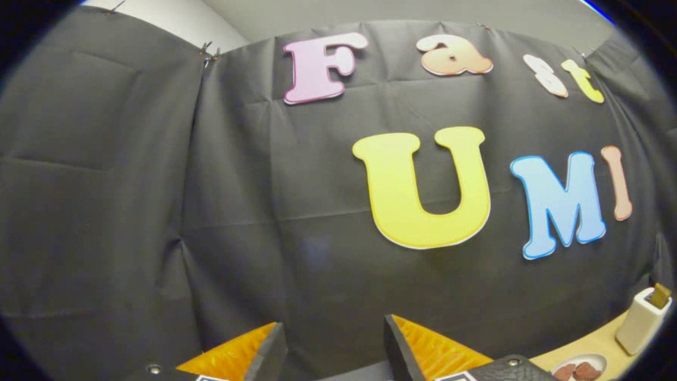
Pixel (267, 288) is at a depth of 22.3 in.
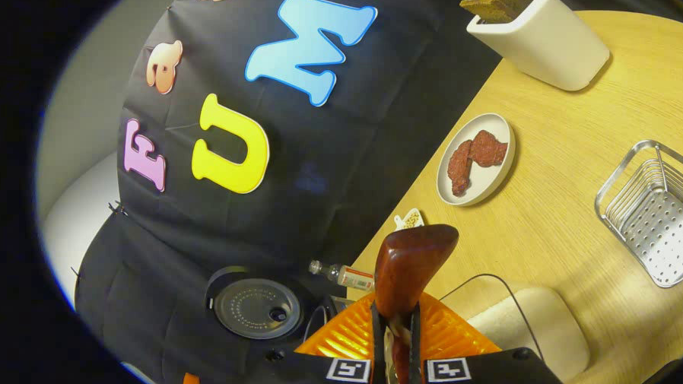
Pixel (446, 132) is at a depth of 27.4 in.
